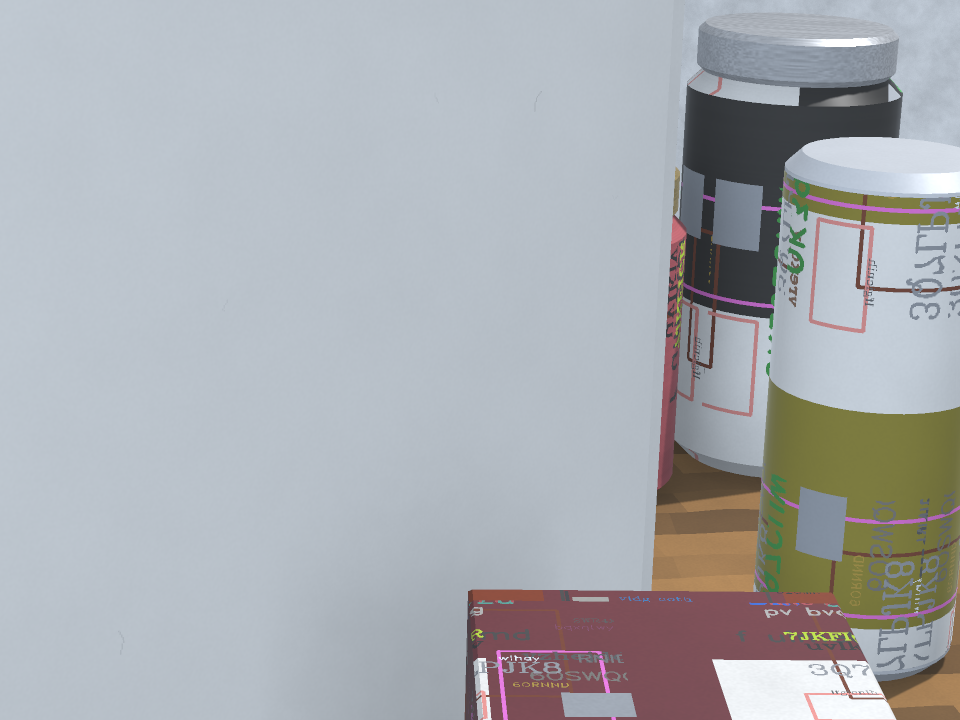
* **camera range to the spot at (x=273, y=373):** 36.9 cm
* **the can near (x=867, y=395) depth (from camera):** 49.1 cm
* **farther one between the spot at (x=540, y=358) and the spot at (x=46, y=554):** the spot at (x=540, y=358)
* **the spot at (x=129, y=560) or the spot at (x=928, y=167) in front:** the spot at (x=129, y=560)
